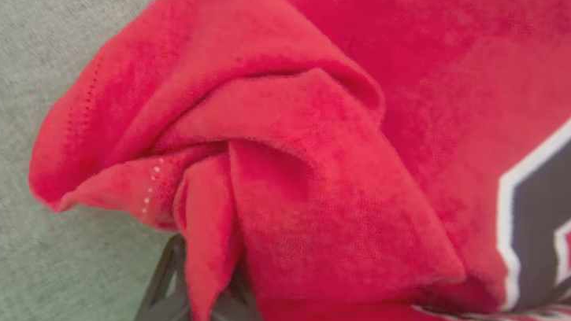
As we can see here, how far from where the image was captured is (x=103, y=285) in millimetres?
114

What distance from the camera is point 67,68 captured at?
135mm

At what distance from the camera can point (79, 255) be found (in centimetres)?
11.6

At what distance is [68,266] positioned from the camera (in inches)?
4.49

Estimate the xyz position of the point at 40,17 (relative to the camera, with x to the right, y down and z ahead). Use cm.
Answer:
(-9.8, -5.9, 14.2)

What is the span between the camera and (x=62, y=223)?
117mm

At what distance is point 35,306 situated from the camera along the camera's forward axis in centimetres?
10.9

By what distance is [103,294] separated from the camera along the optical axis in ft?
0.373

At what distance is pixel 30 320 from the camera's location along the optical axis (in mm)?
107

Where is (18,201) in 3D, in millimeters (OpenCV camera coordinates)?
(-90, 14, 117)

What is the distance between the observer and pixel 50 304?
0.110 meters
